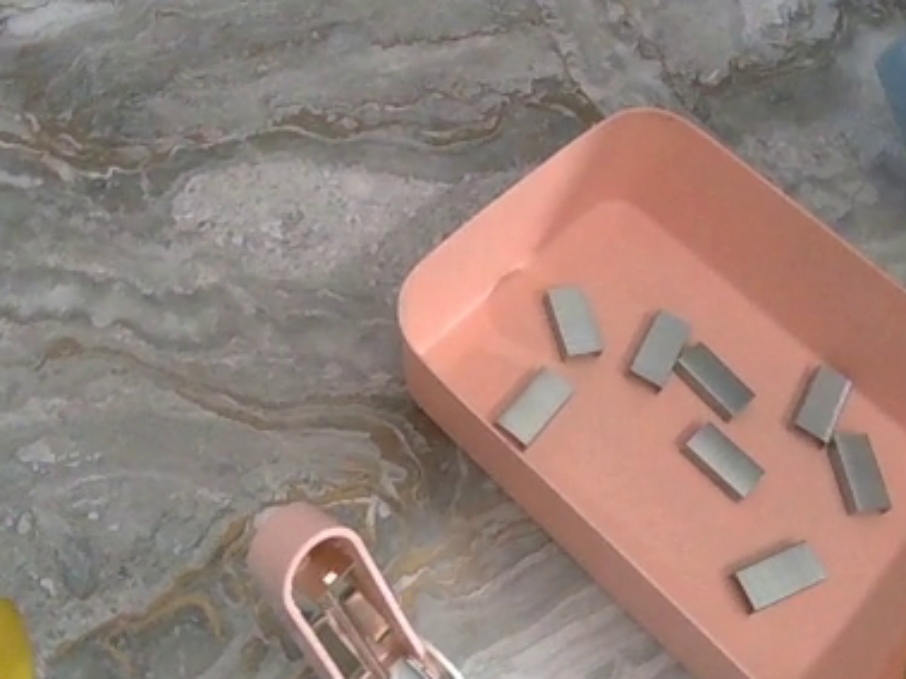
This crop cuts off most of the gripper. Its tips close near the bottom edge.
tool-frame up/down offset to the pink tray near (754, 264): down 5.9 centimeters
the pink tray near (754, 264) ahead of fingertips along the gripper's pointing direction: 23.4 centimeters
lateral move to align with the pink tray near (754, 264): right 10.1 centimeters
